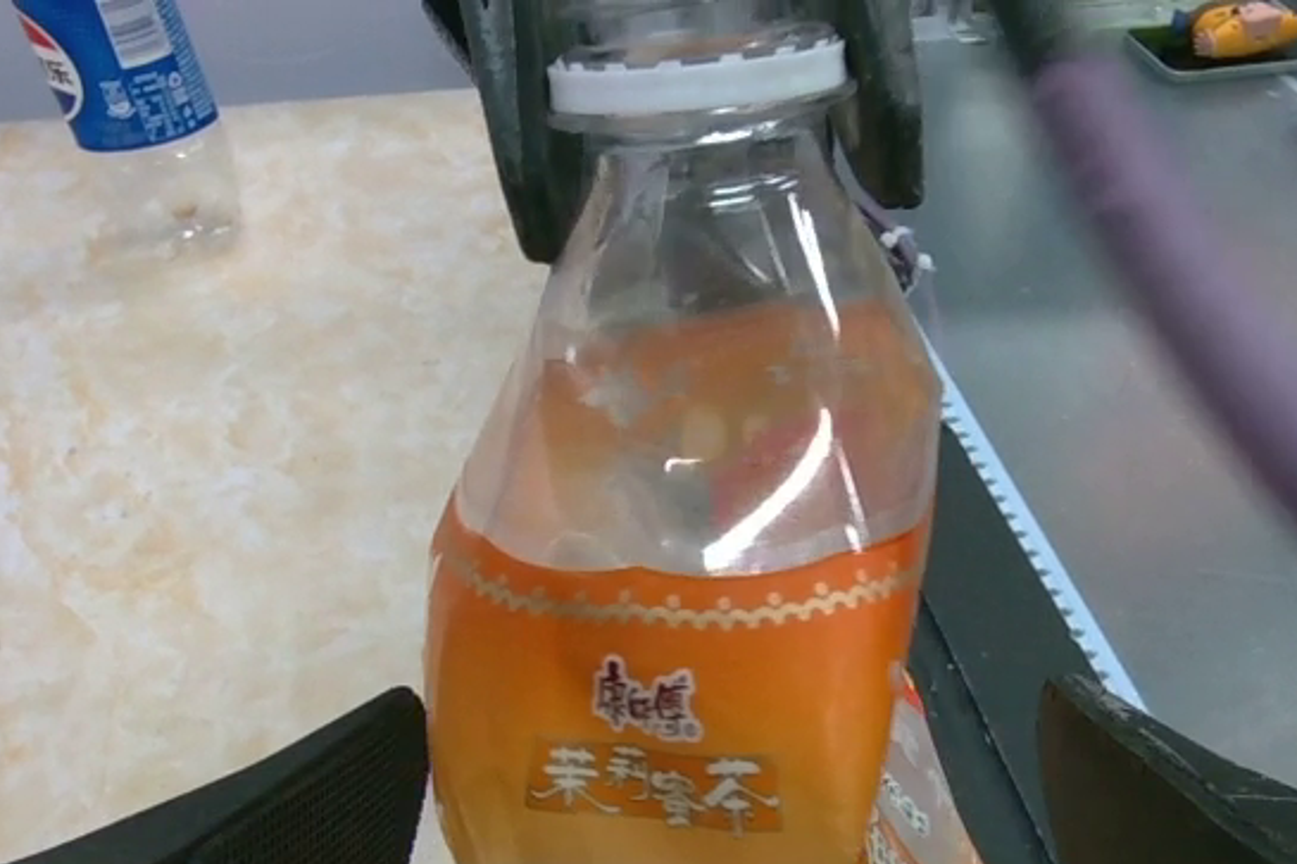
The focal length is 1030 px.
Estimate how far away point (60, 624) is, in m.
0.403
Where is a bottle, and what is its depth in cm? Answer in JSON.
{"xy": [141, 70], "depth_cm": 48.1}
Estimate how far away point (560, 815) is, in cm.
9.4
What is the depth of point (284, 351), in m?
0.512
